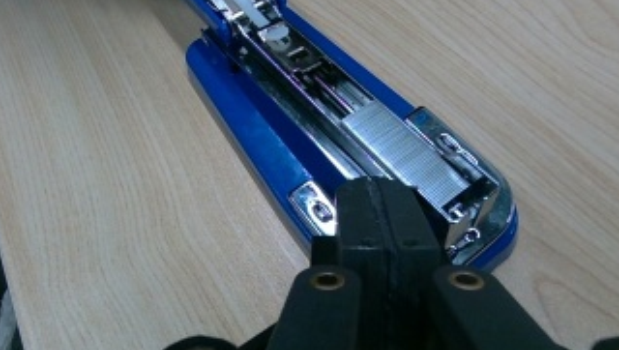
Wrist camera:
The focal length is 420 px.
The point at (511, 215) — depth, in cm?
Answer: The point at (511, 215) sits about 11.4 centimetres away.
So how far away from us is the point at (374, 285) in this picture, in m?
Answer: 0.075 metres.
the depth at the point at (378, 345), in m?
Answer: I'd say 0.077 metres.
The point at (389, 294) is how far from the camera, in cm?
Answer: Approximately 7.5 centimetres.
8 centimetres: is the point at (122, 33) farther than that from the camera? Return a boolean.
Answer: True
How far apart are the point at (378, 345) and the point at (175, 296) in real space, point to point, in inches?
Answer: roughly 2.9 inches
